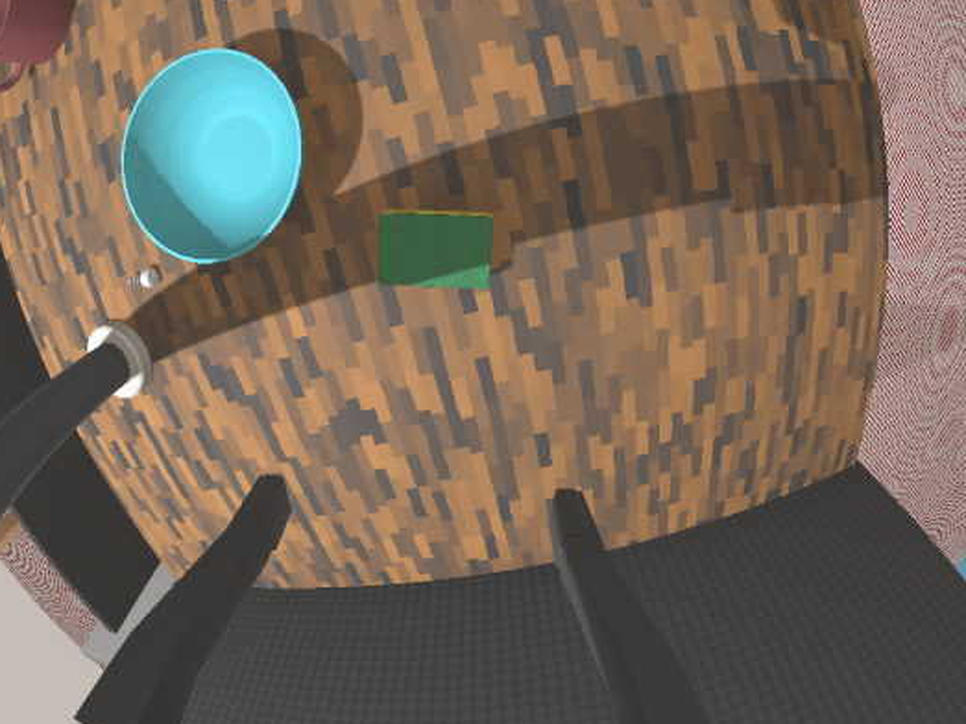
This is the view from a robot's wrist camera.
(1) How much should the claw move across and up or down to aim at the bowl near [213, 156]? I need it in cm. Answer in a sentence.
Solution: Adjust 21 centimeters left and 10 centimeters up.
(2) Looking at the image, does the bolt near [146, 277] sit to the right of the end effector?
Solution: nope
(3) what's the side-to-side gap from the fingers to pixel [170, 137]
I need it in cm. Answer in a sentence.
Solution: I'd say 25 centimeters left.
(4) How far is it, along the gripper's heading, from the fingertips to the bolt near [146, 277]? I need it in cm. Tell me briefly.
Solution: 27 centimeters from the fingertips.
(5) Are your fingers closer to the sponge near [434, 248] or pixel [575, 625]? Answer in a sentence.
Solution: It's the sponge near [434, 248] that's closer.
(6) the move, not forward, that aims the claw at pixel [416, 143]? I need it in cm. Answer in a sentence.
Solution: Shift it 2 centimeters left and 10 centimeters up.
